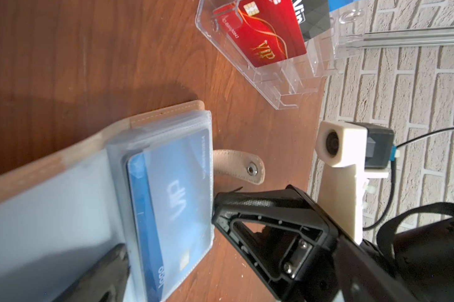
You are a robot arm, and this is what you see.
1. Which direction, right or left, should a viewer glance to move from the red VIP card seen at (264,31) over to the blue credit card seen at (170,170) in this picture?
left
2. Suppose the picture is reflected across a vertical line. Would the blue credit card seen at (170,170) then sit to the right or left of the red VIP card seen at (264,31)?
right
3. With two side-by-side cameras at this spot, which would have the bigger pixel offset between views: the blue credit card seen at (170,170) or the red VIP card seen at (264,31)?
the blue credit card
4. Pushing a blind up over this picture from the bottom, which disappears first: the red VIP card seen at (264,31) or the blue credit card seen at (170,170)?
the blue credit card
